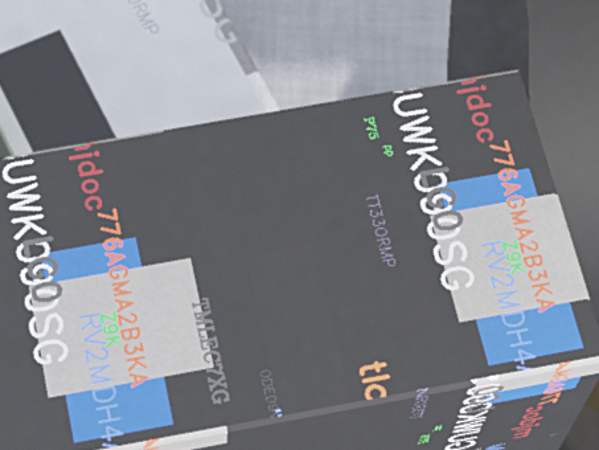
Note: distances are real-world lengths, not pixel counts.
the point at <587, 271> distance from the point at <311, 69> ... 20.6 centimeters
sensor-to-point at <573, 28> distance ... 35.8 centimeters
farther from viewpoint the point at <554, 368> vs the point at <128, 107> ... the point at <128, 107>
